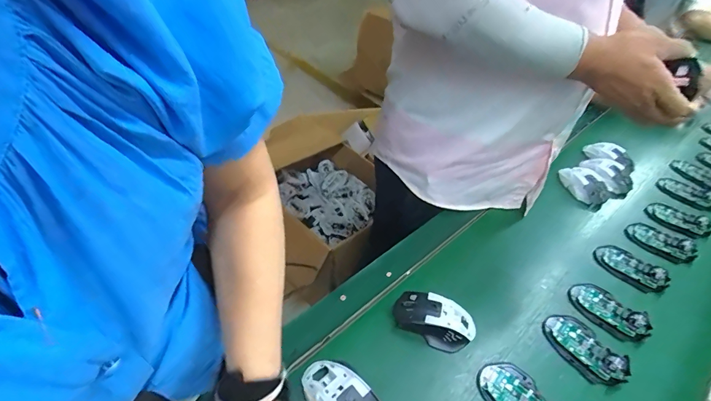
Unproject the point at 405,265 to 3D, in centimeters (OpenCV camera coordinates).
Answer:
(8.2, 10.6, 62.7)

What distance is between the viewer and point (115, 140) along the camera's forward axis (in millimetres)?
181

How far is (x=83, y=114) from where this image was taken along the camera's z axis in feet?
0.546

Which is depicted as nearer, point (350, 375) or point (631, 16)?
point (350, 375)

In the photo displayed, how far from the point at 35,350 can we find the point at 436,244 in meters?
0.560

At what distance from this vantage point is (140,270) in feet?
0.696

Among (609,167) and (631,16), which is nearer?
(631,16)

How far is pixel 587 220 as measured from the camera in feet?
2.558

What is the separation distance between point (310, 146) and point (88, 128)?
1.404 metres

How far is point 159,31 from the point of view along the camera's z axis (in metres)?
0.170

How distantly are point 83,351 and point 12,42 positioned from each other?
141 millimetres

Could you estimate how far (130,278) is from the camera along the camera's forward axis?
0.208 meters

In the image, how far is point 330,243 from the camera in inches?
50.10

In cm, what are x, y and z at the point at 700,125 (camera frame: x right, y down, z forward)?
(103.3, -22.4, 115.3)

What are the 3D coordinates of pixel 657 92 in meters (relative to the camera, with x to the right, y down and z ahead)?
(0.400, -0.143, 0.509)

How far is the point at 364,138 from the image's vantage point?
6.345ft

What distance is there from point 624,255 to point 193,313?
72.4 centimetres

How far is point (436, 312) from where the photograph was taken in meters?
0.538

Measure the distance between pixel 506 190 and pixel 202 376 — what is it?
60.1 centimetres

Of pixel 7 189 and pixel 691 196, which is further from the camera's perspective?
pixel 691 196

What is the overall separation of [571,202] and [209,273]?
2.446 ft

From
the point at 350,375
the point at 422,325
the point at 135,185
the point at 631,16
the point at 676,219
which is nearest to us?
the point at 135,185

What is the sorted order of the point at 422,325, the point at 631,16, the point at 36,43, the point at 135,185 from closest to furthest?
the point at 36,43 < the point at 135,185 < the point at 422,325 < the point at 631,16
